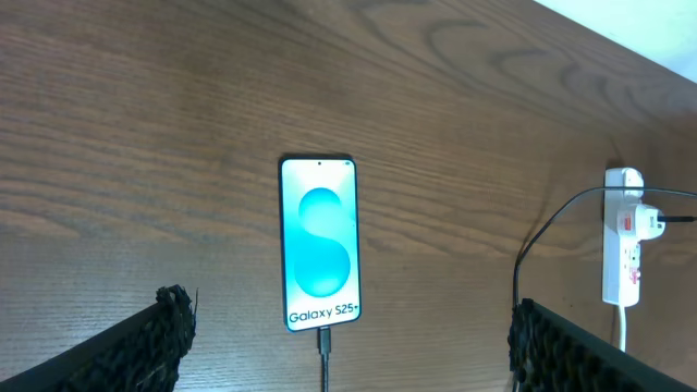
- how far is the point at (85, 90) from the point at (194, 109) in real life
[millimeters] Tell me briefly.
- My estimate is 76mm.
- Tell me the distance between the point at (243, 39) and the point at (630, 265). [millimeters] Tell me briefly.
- About 600mm.
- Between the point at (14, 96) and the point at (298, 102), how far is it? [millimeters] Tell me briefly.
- Estimated: 206mm.
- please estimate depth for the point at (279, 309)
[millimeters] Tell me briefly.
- Somewhere near 320mm.
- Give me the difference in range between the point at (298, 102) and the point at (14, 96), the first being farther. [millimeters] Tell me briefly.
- My estimate is 89mm.
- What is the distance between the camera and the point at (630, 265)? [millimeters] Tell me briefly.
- 519mm.
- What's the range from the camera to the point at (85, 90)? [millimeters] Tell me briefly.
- It's roughly 262mm from the lens.
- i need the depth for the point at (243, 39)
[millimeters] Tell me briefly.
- The point at (243, 39) sits about 313mm away.
